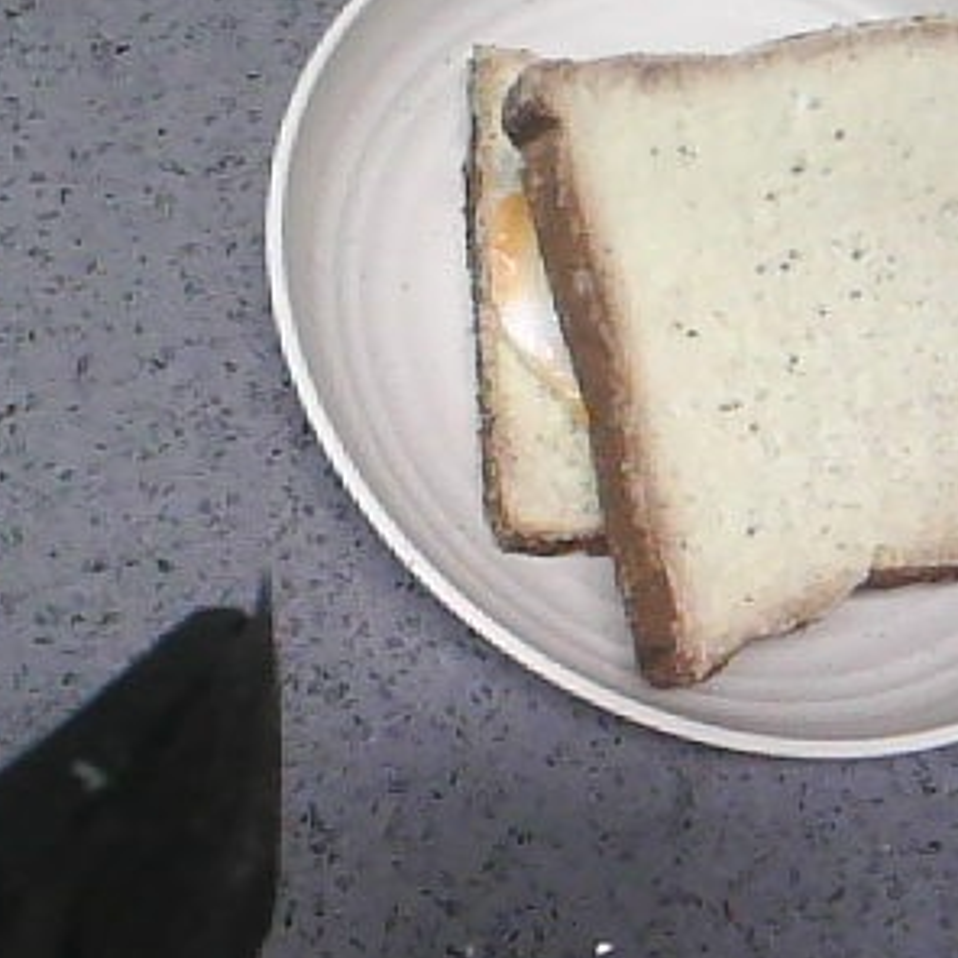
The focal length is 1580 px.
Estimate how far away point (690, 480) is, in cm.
27.9
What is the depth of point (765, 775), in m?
0.298
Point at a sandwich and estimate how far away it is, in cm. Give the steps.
Location: (836, 344)
Edges: (830, 30), (871, 582)
Size in the image = sqrt((871 - 830)**2 + (582 - 30)**2) = 554 px
True size ~ 10.6 cm
Depth = focal length * true size / size in the image = 1580 * 10.6 / 554 = 30.2 cm
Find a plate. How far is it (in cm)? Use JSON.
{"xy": [383, 211], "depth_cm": 32.7}
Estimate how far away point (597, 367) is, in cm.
28.1
